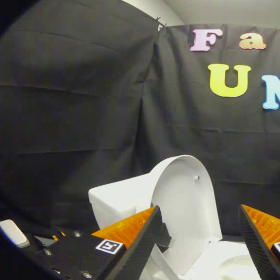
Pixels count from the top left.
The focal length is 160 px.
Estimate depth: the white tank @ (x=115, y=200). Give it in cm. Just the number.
29.5

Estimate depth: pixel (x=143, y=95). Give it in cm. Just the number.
125.1

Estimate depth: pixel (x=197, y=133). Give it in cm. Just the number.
105.5

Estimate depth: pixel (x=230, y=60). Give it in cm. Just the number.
101.2

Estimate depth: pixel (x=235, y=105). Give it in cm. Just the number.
95.2

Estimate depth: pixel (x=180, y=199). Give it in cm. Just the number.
41.1

